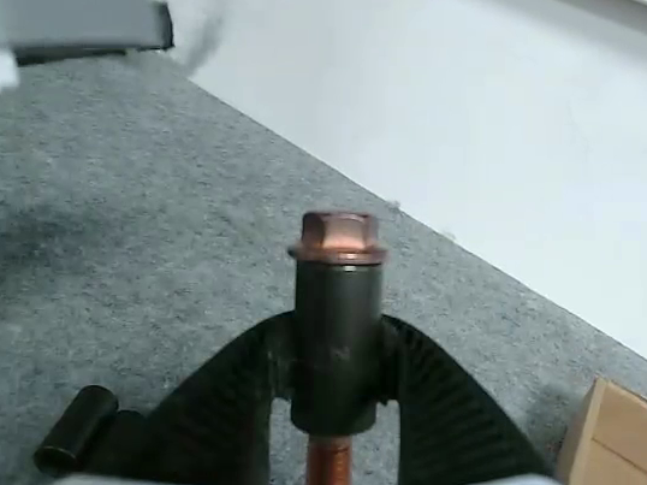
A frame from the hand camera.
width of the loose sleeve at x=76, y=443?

1.7 cm

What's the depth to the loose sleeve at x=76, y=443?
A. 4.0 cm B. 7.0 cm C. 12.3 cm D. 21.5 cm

D.

